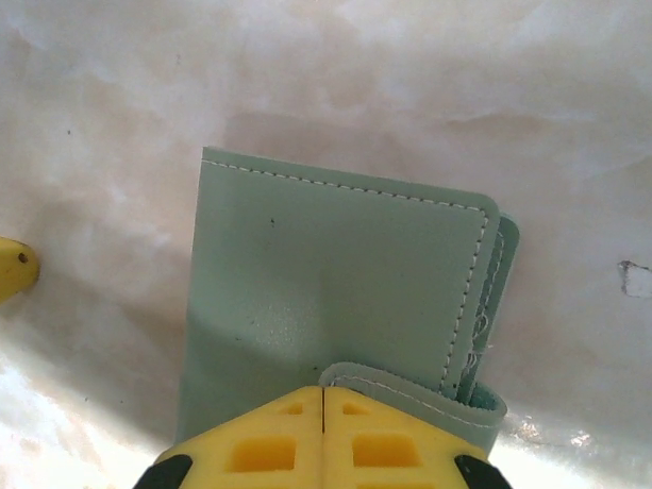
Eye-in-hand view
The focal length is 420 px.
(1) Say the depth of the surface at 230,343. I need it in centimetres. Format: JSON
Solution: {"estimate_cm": 10.6}
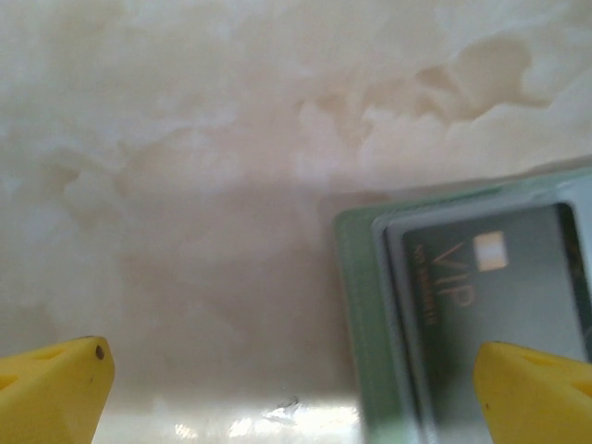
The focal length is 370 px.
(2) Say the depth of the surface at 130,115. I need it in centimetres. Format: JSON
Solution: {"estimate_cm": 12.5}
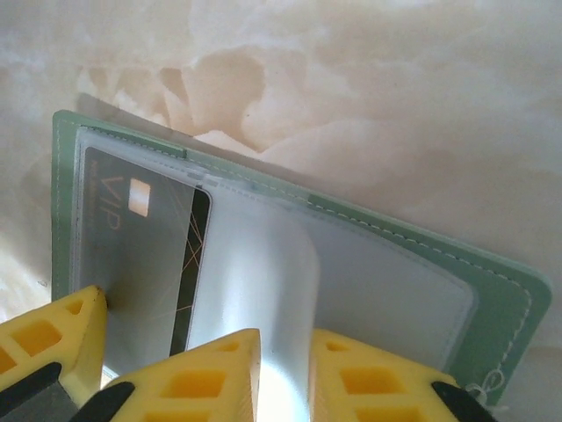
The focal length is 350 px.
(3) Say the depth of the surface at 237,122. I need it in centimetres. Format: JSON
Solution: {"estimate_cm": 10.4}
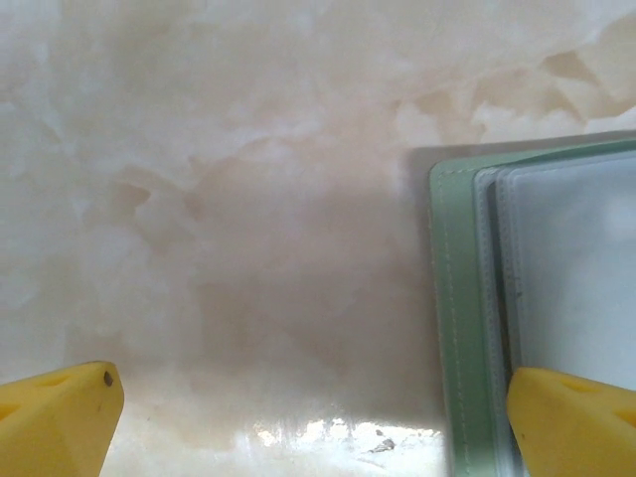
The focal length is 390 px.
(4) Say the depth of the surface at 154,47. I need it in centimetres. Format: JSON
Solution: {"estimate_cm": 12.1}
